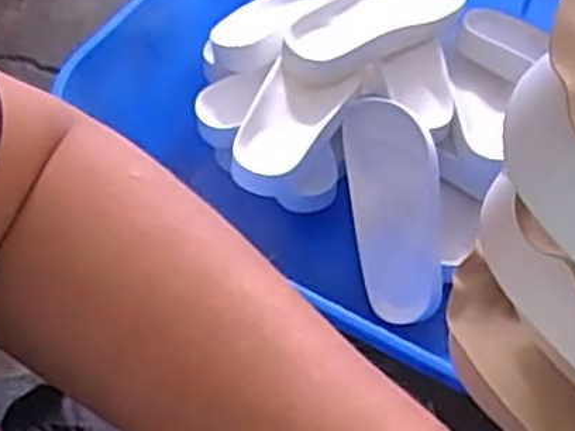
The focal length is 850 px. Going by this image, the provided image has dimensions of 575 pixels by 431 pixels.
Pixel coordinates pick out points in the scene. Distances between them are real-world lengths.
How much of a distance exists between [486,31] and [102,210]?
0.780 m

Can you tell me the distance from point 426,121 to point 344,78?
0.102 meters

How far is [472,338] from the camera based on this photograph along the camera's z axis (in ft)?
0.964

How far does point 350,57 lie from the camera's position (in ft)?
3.024

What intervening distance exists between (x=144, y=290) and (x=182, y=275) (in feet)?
0.042

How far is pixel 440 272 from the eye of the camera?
0.886m

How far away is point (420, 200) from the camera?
88.2 centimetres

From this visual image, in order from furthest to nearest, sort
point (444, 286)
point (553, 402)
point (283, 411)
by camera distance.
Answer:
1. point (444, 286)
2. point (553, 402)
3. point (283, 411)

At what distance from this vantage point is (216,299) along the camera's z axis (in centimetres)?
28.1

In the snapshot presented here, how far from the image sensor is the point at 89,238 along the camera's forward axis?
297 mm

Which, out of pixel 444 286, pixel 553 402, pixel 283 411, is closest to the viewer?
pixel 283 411

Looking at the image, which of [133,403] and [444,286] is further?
[444,286]

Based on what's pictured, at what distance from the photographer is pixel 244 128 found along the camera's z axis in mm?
878

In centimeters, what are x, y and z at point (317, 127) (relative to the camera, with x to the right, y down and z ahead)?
(3.2, -9.0, 87.7)

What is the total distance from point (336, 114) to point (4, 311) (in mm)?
621

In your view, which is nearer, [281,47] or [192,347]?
[192,347]

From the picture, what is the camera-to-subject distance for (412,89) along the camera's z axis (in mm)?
958

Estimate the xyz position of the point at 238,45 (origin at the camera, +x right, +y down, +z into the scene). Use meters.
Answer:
(-0.053, -0.190, 0.968)

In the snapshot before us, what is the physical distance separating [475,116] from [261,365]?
0.724 metres

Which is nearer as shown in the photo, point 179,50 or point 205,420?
point 205,420

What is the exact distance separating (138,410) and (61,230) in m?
0.066

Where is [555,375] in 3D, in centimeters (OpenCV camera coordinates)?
(9.4, 5.6, 29.1)

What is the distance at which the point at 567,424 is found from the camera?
0.276m
